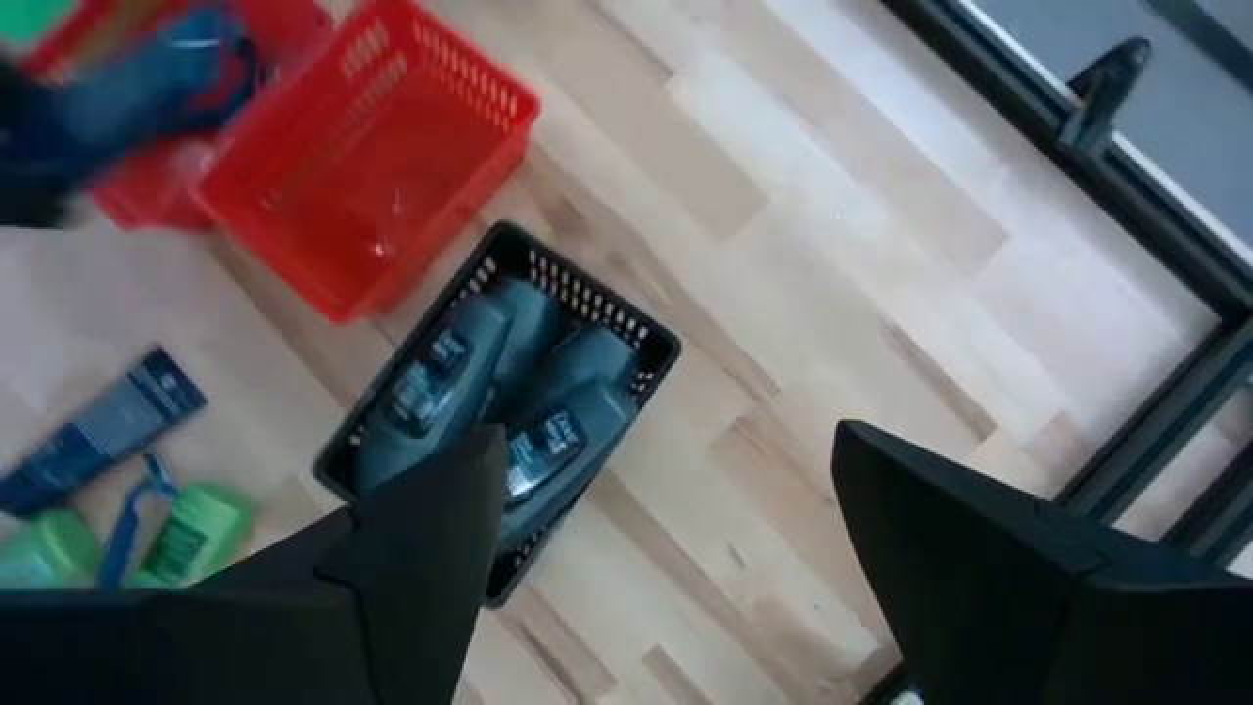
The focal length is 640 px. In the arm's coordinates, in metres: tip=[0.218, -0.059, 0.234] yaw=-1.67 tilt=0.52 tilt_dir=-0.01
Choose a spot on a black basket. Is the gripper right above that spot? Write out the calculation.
Black basket: at (511, 255)
Spot straight below the gripper: (665, 454)
Error right in the image ≈ -0.079 m
Error up in the image ≈ 0.101 m
Image right, in the arm's axes = (cos(yaw), sin(yaw)) = (cos(-1.67), sin(-1.67)) = (-0.099, -0.995)
Image up, in the arm's axes = (-sin(yaw), cos(yaw)) = (0.995, -0.099)
Move = error right × image right + error up × image up = -0.079 × (-0.099, -0.995) + 0.101 × (0.995, -0.099) = (0.108, 0.069) m
New position = tip + move = (0.218, -0.059) + (0.108, 0.069) = (0.326, 0.010) m
Length of the move = √(0.108² + 0.069²) = 0.128 m
Lined up (within 0.02 m)? 0.128 ≥ 0.02, so no
